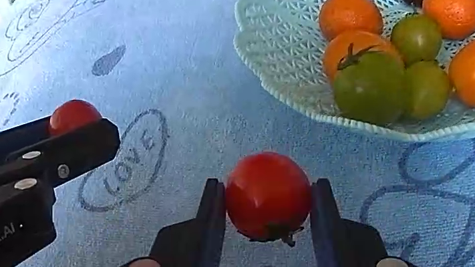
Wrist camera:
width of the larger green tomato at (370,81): 3.3 cm
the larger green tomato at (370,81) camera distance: 17.3 cm
